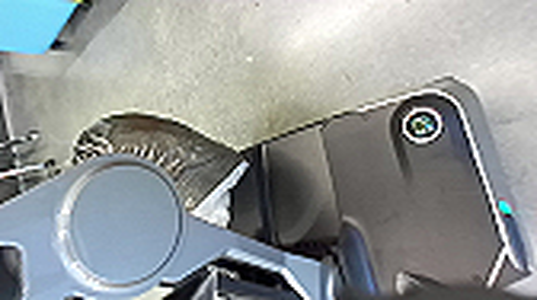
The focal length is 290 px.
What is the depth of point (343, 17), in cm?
77.7
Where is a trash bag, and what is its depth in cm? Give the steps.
Position in the image: (161, 151)
Edges: (89, 130), (221, 178)
Span in the image = √((221 - 89)² + (178 - 130)²) = 140 px
Real span ≈ 23.5 cm
Distance from the camera = focal length · real span / span in the image = 290 · 23.5 / 140 = 48.7 cm
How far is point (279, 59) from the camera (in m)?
0.903
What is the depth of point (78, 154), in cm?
47.5
